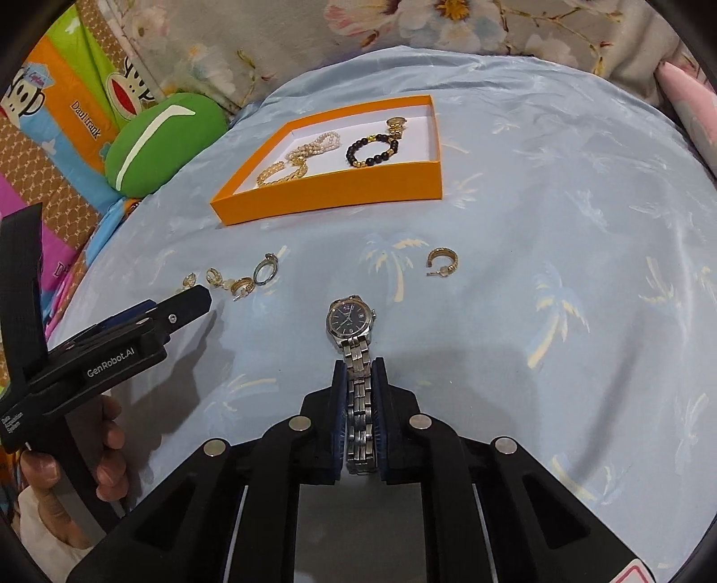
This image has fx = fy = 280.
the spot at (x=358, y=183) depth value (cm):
18.8
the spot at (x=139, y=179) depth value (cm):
46.5
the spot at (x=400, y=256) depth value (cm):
16.5
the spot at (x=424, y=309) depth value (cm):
14.0
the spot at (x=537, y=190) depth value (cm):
16.7
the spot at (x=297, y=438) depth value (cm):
7.1
